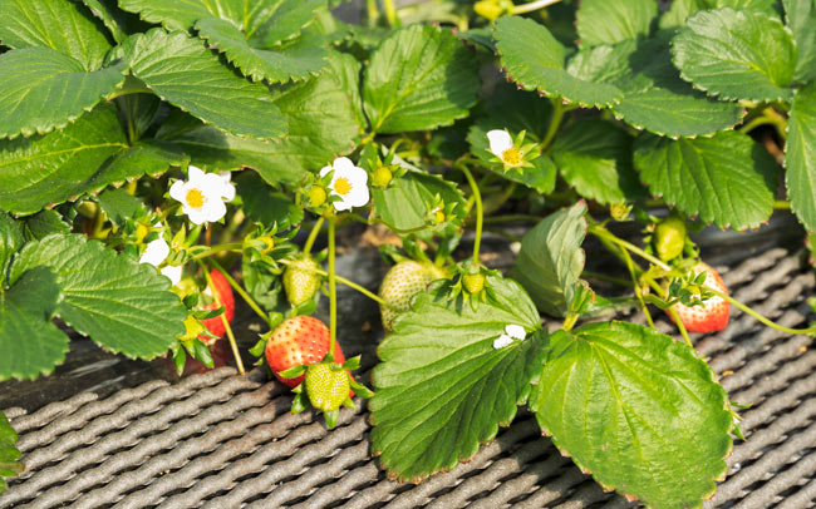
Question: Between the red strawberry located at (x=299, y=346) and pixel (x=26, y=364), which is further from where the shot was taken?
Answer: red strawberry located at (x=299, y=346)

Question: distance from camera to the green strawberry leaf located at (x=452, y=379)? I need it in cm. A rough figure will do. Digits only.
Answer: 53

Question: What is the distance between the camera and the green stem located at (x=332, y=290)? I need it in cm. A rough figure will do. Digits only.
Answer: 56

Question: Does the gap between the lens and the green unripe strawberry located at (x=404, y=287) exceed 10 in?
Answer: yes

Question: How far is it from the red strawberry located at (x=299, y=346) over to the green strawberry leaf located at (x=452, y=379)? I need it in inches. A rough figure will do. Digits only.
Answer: 3

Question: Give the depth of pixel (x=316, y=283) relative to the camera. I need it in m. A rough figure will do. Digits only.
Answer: 0.58

